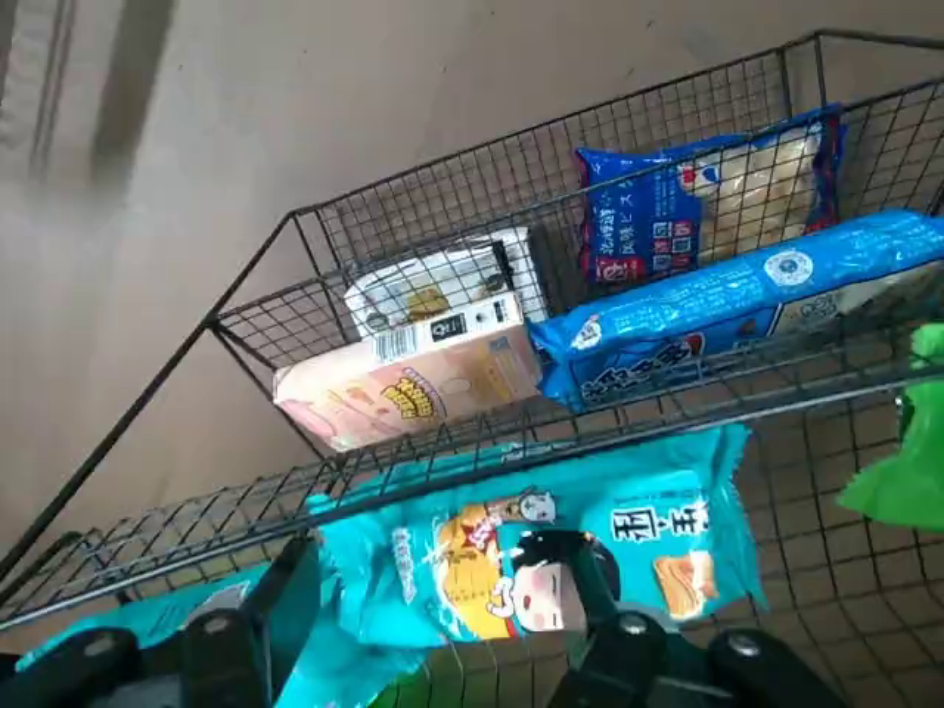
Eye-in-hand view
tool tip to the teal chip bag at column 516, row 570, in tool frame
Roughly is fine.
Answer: 0.02 metres to the right, 0.00 metres down, 0.00 metres back
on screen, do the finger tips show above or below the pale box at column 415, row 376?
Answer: below
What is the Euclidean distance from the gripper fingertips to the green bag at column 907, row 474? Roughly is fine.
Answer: around 0.12 metres
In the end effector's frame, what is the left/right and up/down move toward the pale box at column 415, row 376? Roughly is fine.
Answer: 0.03 metres to the left, 0.02 metres up
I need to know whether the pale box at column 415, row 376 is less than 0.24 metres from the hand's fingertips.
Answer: yes
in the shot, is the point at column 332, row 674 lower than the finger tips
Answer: yes
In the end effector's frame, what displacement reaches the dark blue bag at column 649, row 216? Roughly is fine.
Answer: 0.14 metres to the right, 0.13 metres up, 0.28 metres forward
